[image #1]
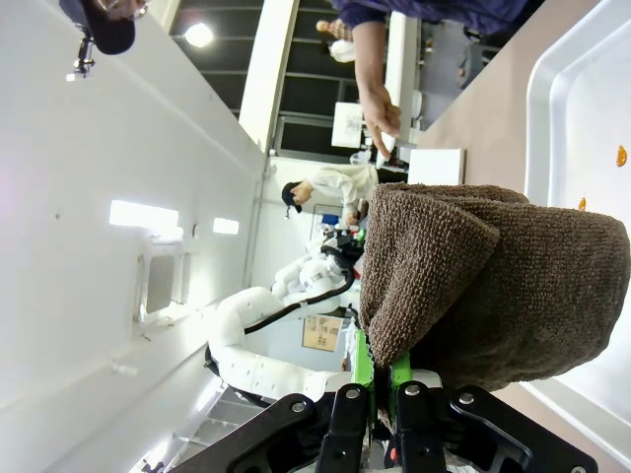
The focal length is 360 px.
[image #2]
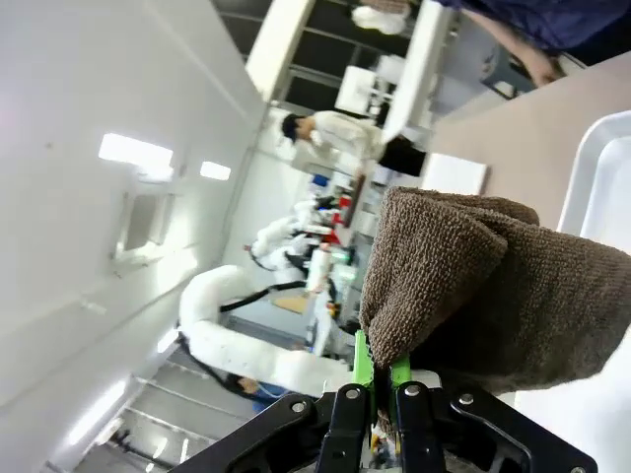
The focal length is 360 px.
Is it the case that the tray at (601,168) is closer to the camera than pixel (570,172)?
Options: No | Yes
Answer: Yes
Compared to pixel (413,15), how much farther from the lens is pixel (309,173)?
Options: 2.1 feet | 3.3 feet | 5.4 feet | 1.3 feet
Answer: 5.4 feet
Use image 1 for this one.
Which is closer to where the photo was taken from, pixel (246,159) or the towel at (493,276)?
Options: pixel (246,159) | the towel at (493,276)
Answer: the towel at (493,276)
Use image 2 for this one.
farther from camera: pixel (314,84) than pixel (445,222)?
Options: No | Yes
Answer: Yes
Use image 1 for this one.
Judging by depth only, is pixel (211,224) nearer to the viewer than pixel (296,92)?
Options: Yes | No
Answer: Yes
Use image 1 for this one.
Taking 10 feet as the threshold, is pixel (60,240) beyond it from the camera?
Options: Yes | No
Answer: No
